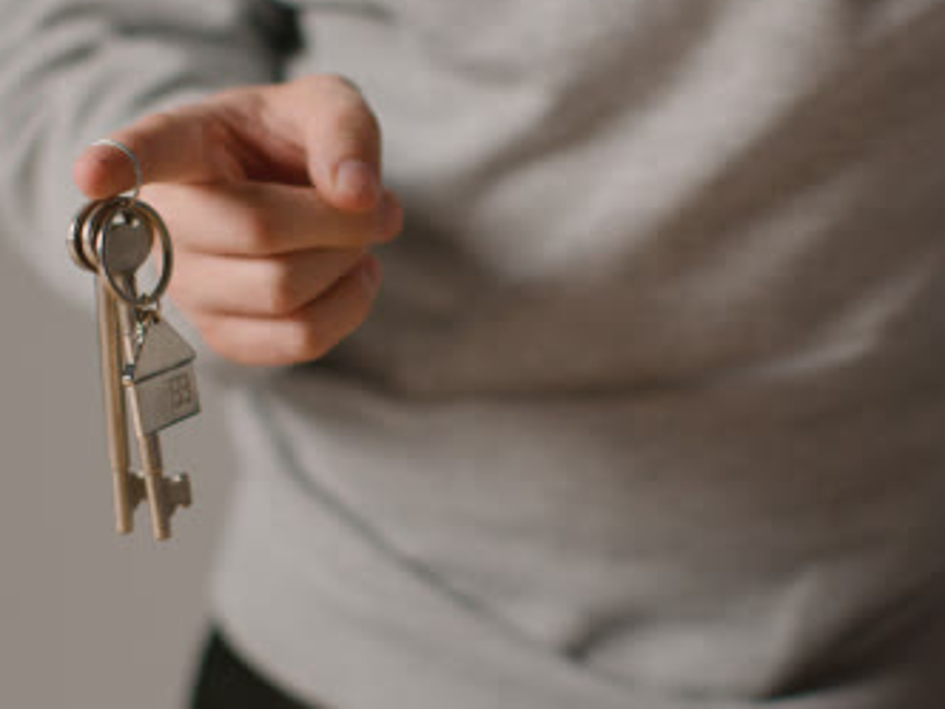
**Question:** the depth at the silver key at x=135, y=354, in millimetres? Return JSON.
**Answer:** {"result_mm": 348}

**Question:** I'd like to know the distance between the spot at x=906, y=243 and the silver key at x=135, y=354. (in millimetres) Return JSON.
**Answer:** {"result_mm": 251}

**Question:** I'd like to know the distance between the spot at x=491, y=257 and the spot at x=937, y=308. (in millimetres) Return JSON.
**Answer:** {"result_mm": 138}

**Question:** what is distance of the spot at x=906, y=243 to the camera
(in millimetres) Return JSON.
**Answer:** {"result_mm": 491}

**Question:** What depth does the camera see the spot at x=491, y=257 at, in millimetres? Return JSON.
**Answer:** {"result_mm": 510}

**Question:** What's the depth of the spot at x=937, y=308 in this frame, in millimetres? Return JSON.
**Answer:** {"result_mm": 500}

